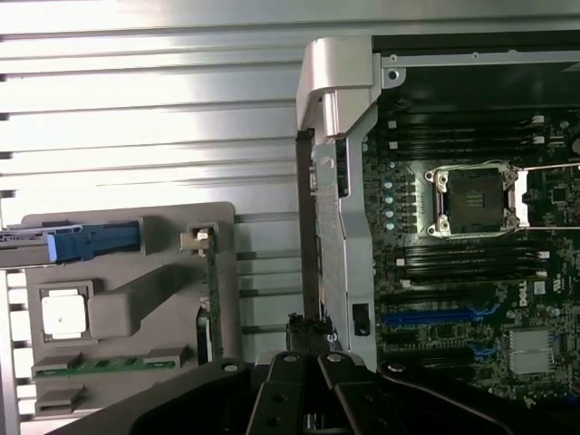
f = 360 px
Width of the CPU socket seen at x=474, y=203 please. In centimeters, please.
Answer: 8.2 centimeters
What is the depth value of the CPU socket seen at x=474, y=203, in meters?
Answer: 0.363 meters
